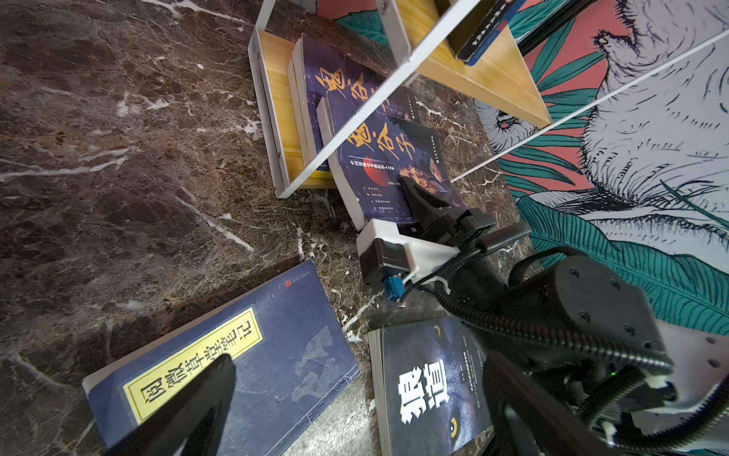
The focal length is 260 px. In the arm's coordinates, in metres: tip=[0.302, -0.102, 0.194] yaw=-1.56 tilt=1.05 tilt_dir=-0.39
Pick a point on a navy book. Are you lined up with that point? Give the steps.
Navy book: at (277, 330)
Where the gripper would land if lowered vertically: (239, 362)
Offset right in the image ≈ 0.027 m
Offset up in the image ≈ 0.027 m
Image right, in the arm's axes = (cos(yaw), sin(yaw)) = (cos(-1.56), sin(-1.56)) = (0.011, -1.000)
Image up, in the arm's axes = (-sin(yaw), cos(yaw)) = (1.000, 0.011)
Move = offset right × image right + offset up × image up = 0.027 × (0.011, -1.000) + 0.027 × (1.000, 0.011) = (0.027, -0.027) m
Target = tip + move = (0.302, -0.102) + (0.027, -0.027) = (0.329, -0.129) m
Distance to move = √(0.027² + (-0.027)²) = 0.038 m
Lined up (within 0.02 m)? 0.038 ≥ 0.02, so no
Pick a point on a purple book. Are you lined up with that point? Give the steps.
Purple book: at (335, 75)
Where the gripper would land if lowered vertically: (239, 362)
Offset right in the image ≈ 0.036 m
Offset up in the image ≈ 0.286 m
Image right, in the arm's axes = (cos(yaw), sin(yaw)) = (cos(-1.56), sin(-1.56)) = (0.011, -1.000)
Image up, in the arm's axes = (-sin(yaw), cos(yaw)) = (1.000, 0.011)
Move = offset right × image right + offset up × image up = 0.036 × (0.011, -1.000) + 0.286 × (1.000, 0.011) = (0.286, -0.033) m
Target = tip + move = (0.302, -0.102) + (0.286, -0.033) = (0.588, -0.135) m
Distance to move = √(0.286² + (-0.033)²) = 0.288 m
Lined up (within 0.02 m)? 0.288 ≥ 0.02, so no
